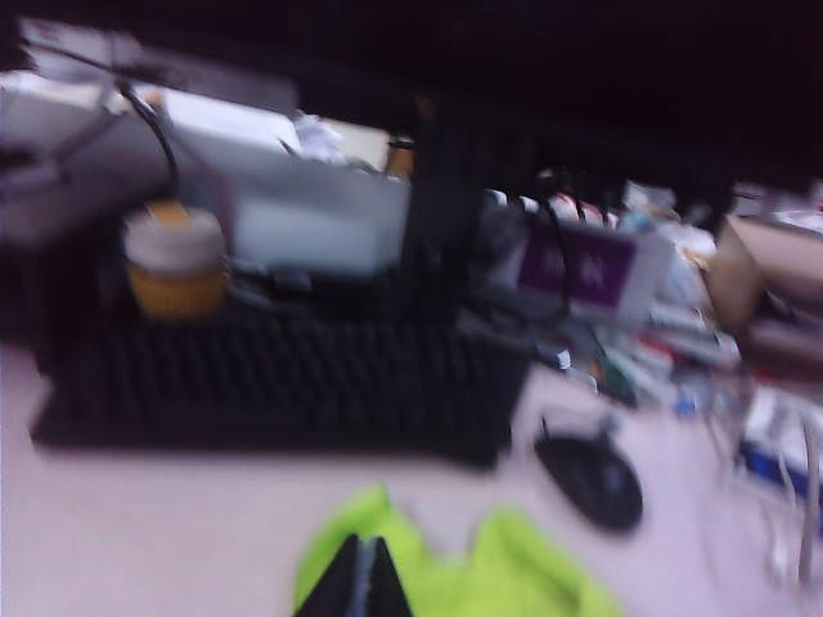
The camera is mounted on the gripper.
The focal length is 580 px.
Prompt: What is the projected distance from the fingertips to the rag seen at (515, 580) along the approach direction (mm)? A rough figure will do. Return JSON.
Response: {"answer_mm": 170}

Prompt: Should the TCP slide left or right to align with the rag seen at (515, 580)? Return JSON.
Response: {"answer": "right"}

